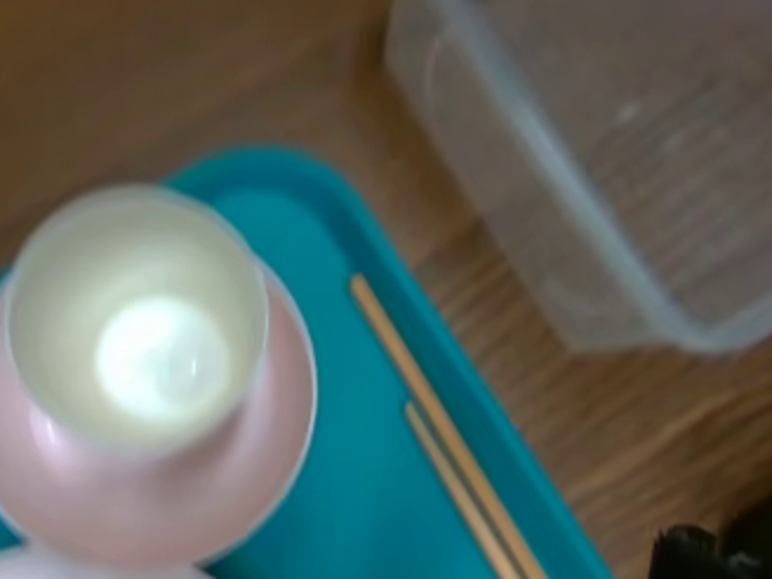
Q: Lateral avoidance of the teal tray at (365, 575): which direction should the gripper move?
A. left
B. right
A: A. left
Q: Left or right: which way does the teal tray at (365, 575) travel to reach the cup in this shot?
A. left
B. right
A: A. left
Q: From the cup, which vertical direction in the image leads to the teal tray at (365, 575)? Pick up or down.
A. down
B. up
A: A. down
